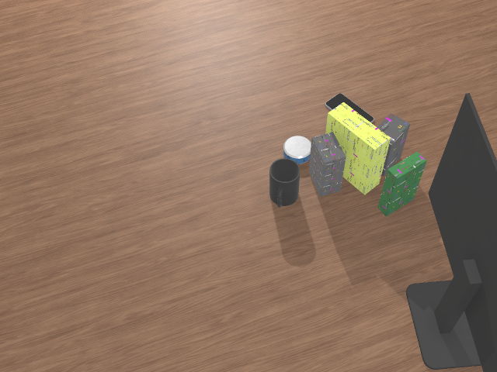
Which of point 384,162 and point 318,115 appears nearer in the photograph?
point 384,162

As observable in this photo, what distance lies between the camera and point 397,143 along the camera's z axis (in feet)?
5.48

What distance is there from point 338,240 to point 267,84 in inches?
24.08

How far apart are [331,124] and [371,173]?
0.17 m

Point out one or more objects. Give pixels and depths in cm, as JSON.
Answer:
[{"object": "can", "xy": [297, 149], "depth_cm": 177.2}]

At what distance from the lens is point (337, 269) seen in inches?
62.35

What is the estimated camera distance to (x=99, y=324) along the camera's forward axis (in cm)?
151.5

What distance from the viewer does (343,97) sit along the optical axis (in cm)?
192.1

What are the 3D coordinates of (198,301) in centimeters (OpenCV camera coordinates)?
(-12.7, 29.2, 154.3)

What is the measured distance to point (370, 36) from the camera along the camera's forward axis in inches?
82.33

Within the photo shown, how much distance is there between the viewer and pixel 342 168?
163.4 cm

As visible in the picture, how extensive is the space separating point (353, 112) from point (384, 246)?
0.36m

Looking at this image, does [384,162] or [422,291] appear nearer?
[422,291]

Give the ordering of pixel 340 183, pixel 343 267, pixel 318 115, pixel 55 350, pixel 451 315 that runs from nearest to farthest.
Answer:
pixel 451 315 → pixel 55 350 → pixel 343 267 → pixel 340 183 → pixel 318 115

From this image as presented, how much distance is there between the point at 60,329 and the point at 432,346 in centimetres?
90.5

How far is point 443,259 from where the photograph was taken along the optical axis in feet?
5.22

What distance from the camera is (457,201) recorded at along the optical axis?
1.35 meters

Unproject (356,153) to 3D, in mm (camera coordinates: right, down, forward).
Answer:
(287, -86, 1628)
